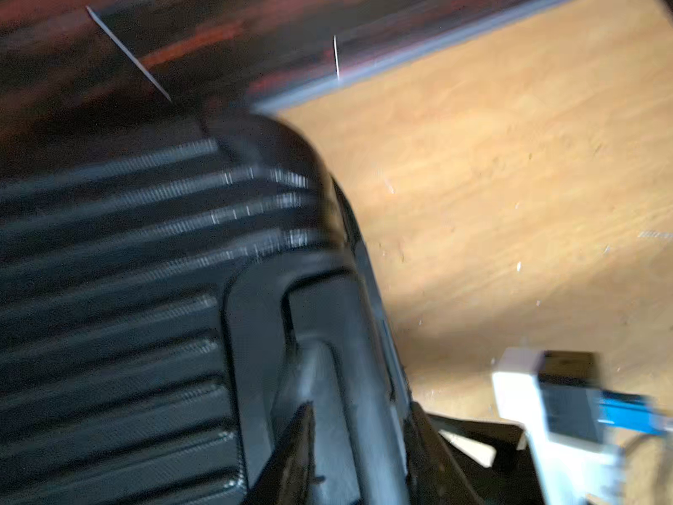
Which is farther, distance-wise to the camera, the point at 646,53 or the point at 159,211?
the point at 646,53

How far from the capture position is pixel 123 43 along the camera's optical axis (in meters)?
0.296

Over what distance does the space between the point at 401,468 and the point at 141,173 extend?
0.614ft

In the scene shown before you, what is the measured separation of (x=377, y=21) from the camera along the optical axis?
0.358 meters

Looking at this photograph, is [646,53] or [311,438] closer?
[311,438]

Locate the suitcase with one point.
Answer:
(92, 285)

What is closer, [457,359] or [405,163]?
[457,359]

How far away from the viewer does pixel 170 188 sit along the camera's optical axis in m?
0.153

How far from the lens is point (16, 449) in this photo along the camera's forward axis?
135 mm

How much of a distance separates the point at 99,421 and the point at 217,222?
0.335 feet

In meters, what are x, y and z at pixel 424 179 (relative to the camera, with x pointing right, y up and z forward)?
(0.116, 0.090, 0.367)

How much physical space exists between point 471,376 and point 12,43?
1.804 feet

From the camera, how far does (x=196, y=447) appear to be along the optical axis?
0.429 feet

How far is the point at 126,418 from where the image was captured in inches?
5.34

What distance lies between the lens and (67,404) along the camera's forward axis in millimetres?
139

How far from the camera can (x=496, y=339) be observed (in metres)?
0.323

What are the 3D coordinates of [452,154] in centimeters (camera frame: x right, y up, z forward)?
(15.6, 12.3, 37.1)

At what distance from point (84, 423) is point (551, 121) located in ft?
1.742
